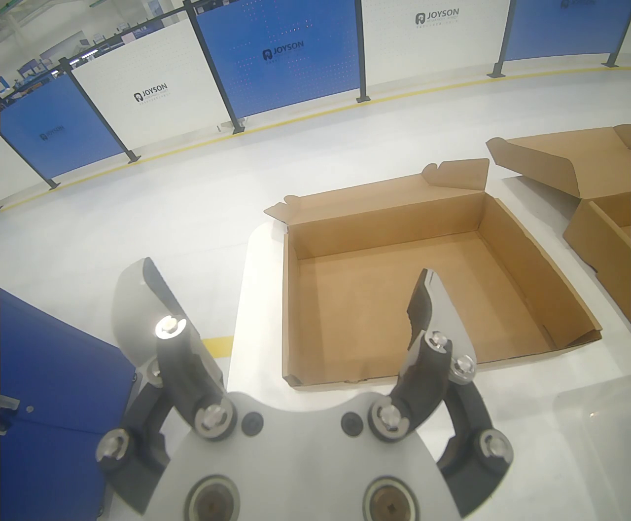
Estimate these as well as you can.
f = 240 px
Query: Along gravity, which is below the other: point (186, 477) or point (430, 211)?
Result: It's point (430, 211).
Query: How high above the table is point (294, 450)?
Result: Its height is 25.0 centimeters.
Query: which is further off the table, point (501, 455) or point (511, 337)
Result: Point (501, 455) is higher.
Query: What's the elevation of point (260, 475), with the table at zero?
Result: Its height is 25.2 centimeters.
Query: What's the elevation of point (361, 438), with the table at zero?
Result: It's 24.6 centimeters up.
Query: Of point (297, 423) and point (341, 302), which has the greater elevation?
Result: It's point (297, 423).
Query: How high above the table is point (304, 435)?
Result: It's 24.9 centimeters up.
